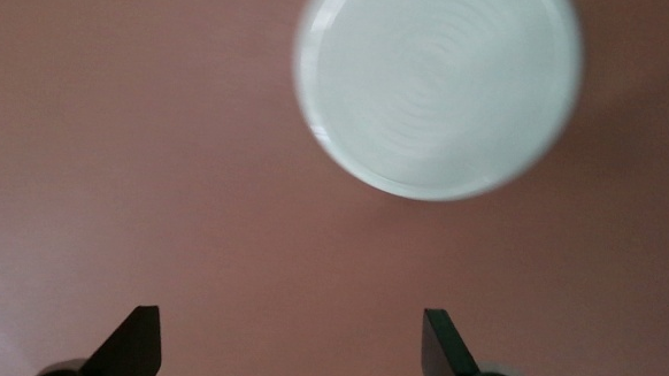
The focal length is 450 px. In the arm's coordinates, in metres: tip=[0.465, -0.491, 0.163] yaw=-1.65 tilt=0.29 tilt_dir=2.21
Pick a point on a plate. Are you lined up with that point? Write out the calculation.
Plate: at (438, 50)
Spot straight below the gripper: (354, 179)
Offset right in the picture ≈ 0.052 m
Offset up in the picture ≈ 0.087 m
Picture right, in the arm's axes = (cos(yaw), sin(yaw)) = (cos(-1.65), sin(-1.65)) = (-0.079, -0.997)
Picture up, in the arm's axes = (-sin(yaw), cos(yaw)) = (0.997, -0.079)
Move = offset right · picture right + offset up · picture up = 0.052 · (-0.079, -0.997) + 0.087 · (0.997, -0.079) = (0.083, -0.059) m
Goal = tip + move = (0.465, -0.491) + (0.083, -0.059) = (0.548, -0.550) m
Length of the move = √(0.083² + (-0.059)²) = 0.102 m
Lined up (within 0.02 m)? 0.102 ≥ 0.02, so no
